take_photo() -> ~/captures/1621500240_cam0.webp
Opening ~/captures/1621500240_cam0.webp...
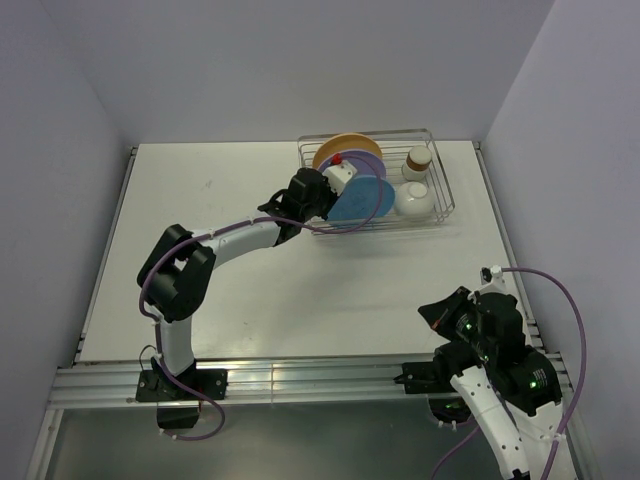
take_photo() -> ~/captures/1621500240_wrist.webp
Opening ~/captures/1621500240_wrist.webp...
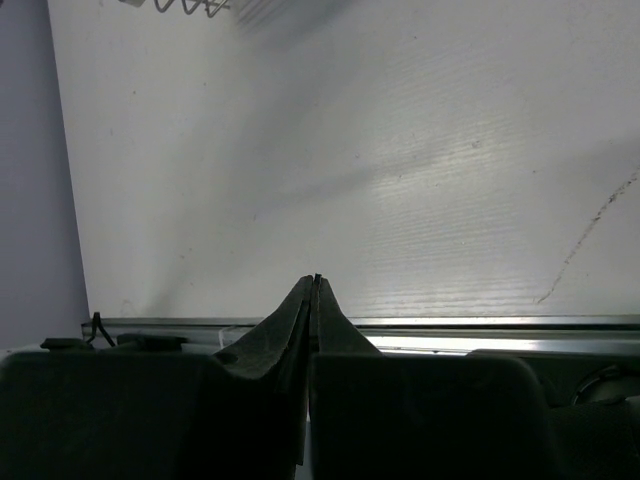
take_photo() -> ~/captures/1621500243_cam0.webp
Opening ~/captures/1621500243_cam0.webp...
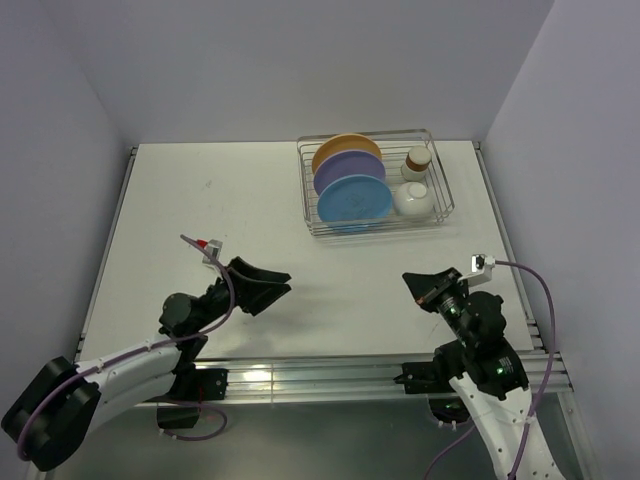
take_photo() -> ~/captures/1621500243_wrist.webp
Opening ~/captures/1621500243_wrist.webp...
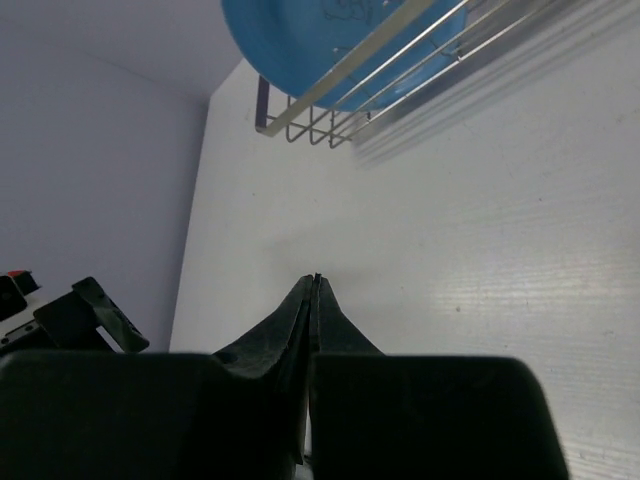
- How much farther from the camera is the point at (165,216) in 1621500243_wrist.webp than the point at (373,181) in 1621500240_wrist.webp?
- 58.4 cm.
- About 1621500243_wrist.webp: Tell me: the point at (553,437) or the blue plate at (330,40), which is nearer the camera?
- The point at (553,437).
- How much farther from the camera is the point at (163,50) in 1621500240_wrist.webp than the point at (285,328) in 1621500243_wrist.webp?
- 43.1 cm.
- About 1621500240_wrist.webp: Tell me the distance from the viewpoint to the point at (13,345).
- Around 71.8 cm.
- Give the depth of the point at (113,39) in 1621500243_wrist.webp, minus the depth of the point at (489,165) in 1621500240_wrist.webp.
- 54.9 cm.
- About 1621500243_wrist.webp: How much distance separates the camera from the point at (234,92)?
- Around 84.9 cm.
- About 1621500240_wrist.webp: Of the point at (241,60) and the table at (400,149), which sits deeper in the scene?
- The point at (241,60).
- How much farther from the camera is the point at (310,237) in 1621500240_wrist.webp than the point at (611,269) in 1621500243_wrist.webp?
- 14.9 cm.
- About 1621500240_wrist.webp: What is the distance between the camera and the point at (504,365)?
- Around 3.4 cm.
